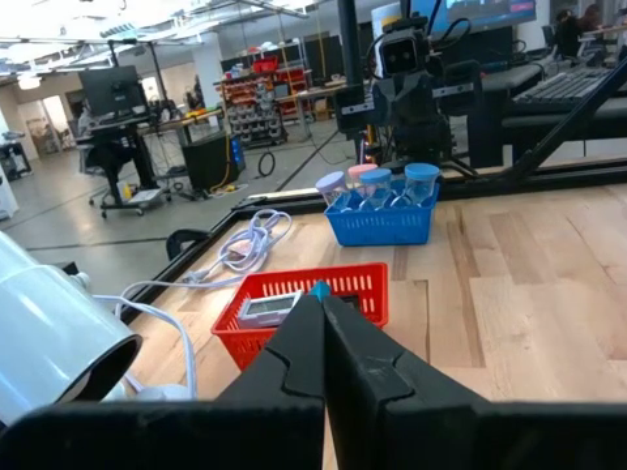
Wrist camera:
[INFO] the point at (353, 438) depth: 7.7 cm.
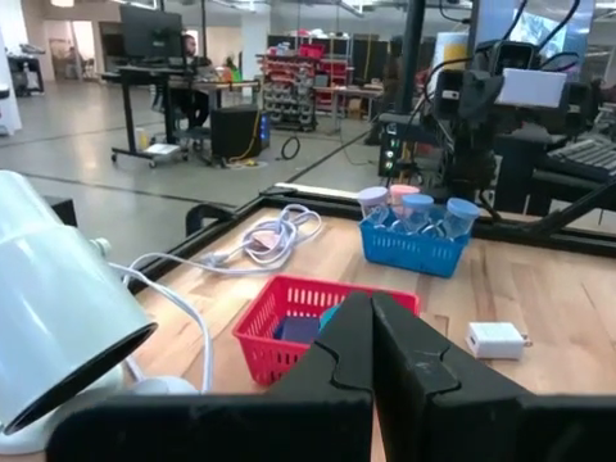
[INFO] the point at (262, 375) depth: 36.1 cm.
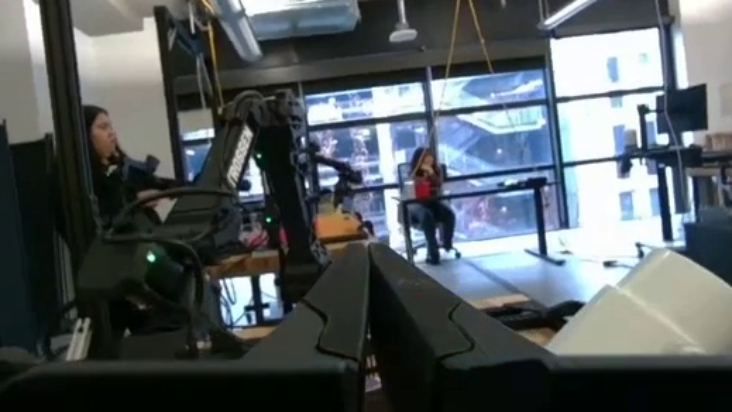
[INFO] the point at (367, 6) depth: 432.6 cm.
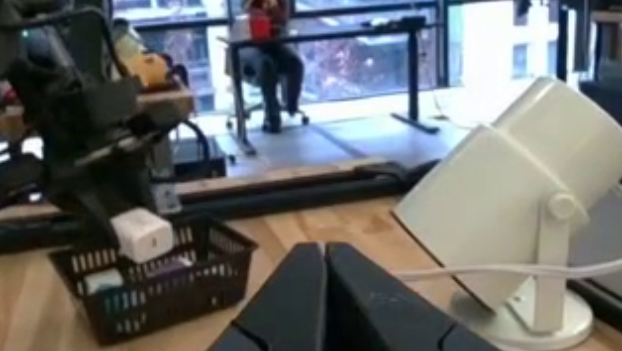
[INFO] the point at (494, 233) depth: 44.1 cm.
